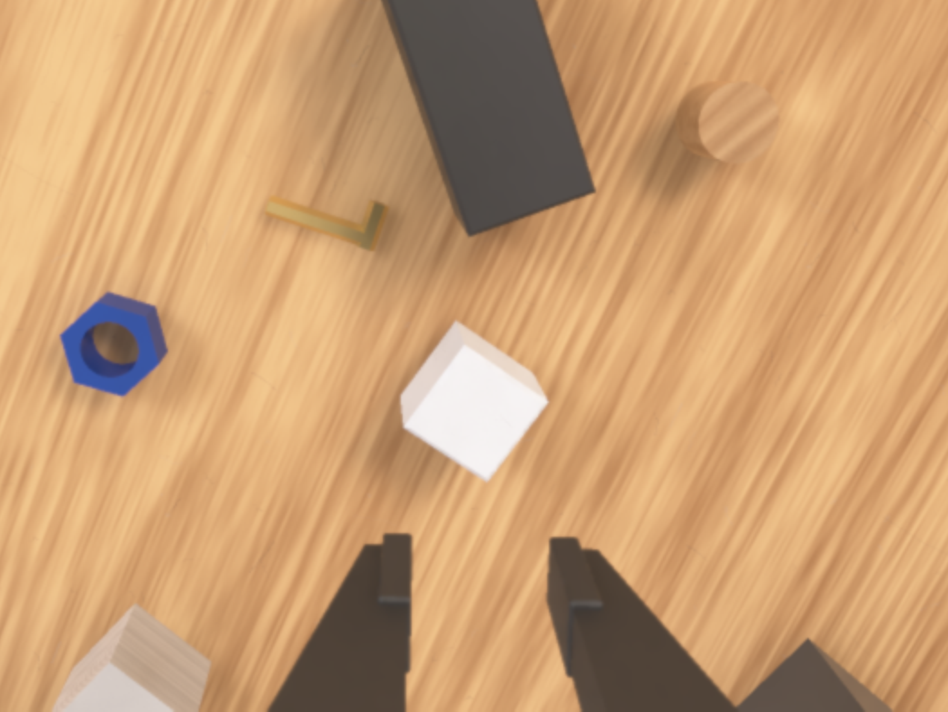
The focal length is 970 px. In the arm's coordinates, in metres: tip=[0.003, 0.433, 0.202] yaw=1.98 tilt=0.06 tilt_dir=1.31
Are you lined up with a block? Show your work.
Block: pixel (481, 67)
Going straight down, the gripper lands at: (430, 351)
Gap right in the picture ≈ 0.007 m
Gap up in the picture ≈ 0.085 m
Picture right, in the arm's axes = (cos(yaw), sin(yaw)) = (cos(1.98), sin(1.98)) = (-0.398, 0.917)
Picture up, in the arm's axes = (-sin(yaw), cos(yaw)) = (-0.917, -0.398)
Move = gap right × picture right + gap up × picture up = 0.007 × (-0.398, 0.917) + 0.085 × (-0.917, -0.398) = (-0.081, -0.027) m
Goal = tip + move = (0.003, 0.433) + (-0.081, -0.027) = (-0.078, 0.406) m
Distance to move = √((-0.081)² + (-0.027)²) = 0.085 m
Lined up (within 0.02 m)? 0.085 ≥ 0.02, so no
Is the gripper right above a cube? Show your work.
Cube: pixel (472, 402)
Going straight down, the gripper lands at: (430, 351)
Gap right in the picture ≈ 0.009 m
Gap up in the picture ≈ -0.006 m
Picture right, in the arm's axes = (cos(yaw), sin(yaw)) = (cos(1.98), sin(1.98)) = (-0.398, 0.917)
Picture up, in the arm's axes = (-sin(yaw), cos(yaw)) = (-0.917, -0.398)
Move = gap right × picture right + gap up × picture up = 0.009 × (-0.398, 0.917) + (-0.006) × (-0.917, -0.398) = (0.002, 0.011) m
Goal = tip + move = (0.003, 0.433) + (0.002, 0.011) = (0.005, 0.444) m
Distance to move = √(0.002² + 0.011²) = 0.011 m
Lined up (within 0.02 m)? 0.011 < 0.02, so yes
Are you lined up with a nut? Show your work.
Nut: pixel (98, 365)
Going straight down, the gripper lands at: (430, 351)
Gap right in the picture ≈ -0.101 m
Gap up in the picture ≈ -0.003 m
Picture right, in the arm's axes = (cos(yaw), sin(yaw)) = (cos(1.98), sin(1.98)) = (-0.398, 0.917)
Picture up, in the arm's axes = (-sin(yaw), cos(yaw)) = (-0.917, -0.398)
Move = gap right × picture right + gap up × picture up = -0.101 × (-0.398, 0.917) + (-0.003) × (-0.917, -0.398) = (0.043, -0.091) m
Goal = tip + move = (0.003, 0.433) + (0.043, -0.091) = (0.046, 0.342) m
Distance to move = √(0.043² + (-0.091)²) = 0.101 m
Lined up (within 0.02 m)? 0.101 ≥ 0.02, so no
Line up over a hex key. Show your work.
Hex key: pixel (331, 223)
Going straight down, the gripper lands at: (430, 351)
Gap right in the picture ≈ -0.031 m
Gap up in the picture ≈ 0.041 m
Picture right, in the arm's axes = (cos(yaw), sin(yaw)) = (cos(1.98), sin(1.98)) = (-0.398, 0.917)
Picture up, in the arm's axes = (-sin(yaw), cos(yaw)) = (-0.917, -0.398)
Move = gap right × picture right + gap up × picture up = -0.031 × (-0.398, 0.917) + 0.041 × (-0.917, -0.398) = (-0.025, -0.045) m
Goal = tip + move = (0.003, 0.433) + (-0.025, -0.045) = (-0.022, 0.388) m
Distance to move = √((-0.025)² + (-0.045)²) = 0.051 m
Lined up already (within 0.02 m)? 0.051 ≥ 0.02, so no
